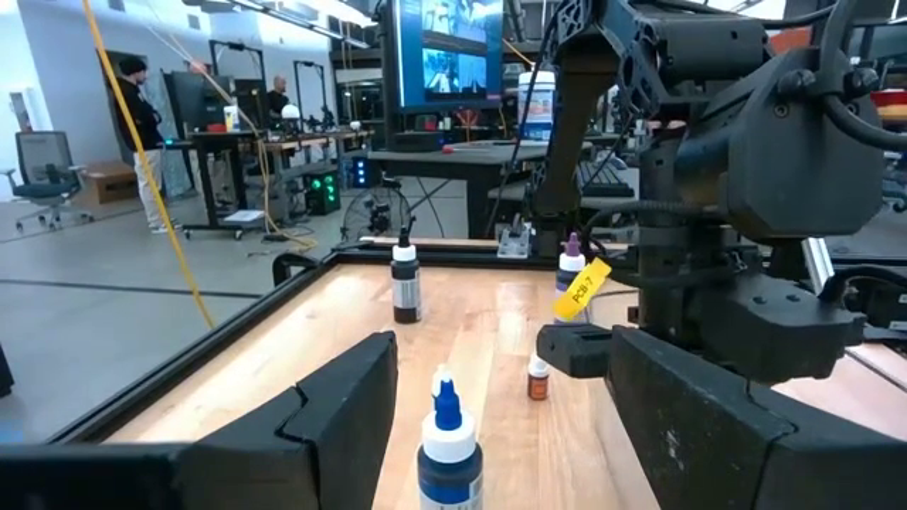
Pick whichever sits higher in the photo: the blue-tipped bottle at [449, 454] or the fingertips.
the fingertips

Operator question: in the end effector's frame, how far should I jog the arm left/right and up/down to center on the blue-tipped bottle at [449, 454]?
0.6 in left, then 4.4 in down

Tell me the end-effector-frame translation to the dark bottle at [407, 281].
2.8 in left, then 6.1 in down, then 16.0 in forward

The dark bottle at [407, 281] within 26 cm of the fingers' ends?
no

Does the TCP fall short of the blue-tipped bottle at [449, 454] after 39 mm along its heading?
yes

